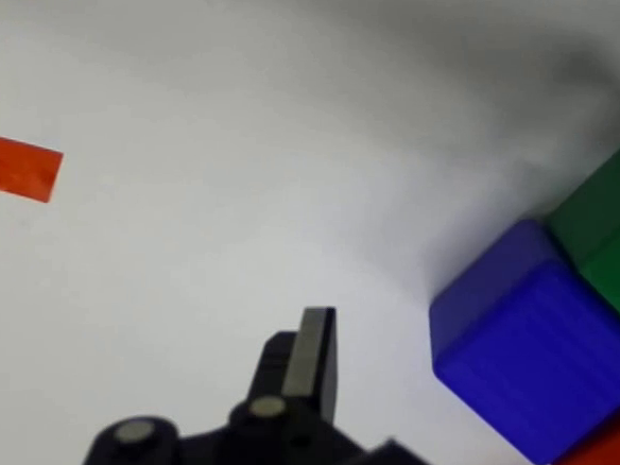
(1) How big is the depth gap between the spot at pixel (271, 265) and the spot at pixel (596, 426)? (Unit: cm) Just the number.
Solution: 5
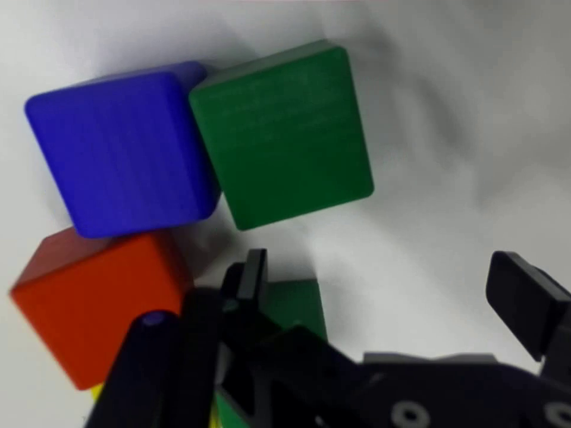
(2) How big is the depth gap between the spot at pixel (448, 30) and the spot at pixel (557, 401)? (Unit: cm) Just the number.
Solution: 9
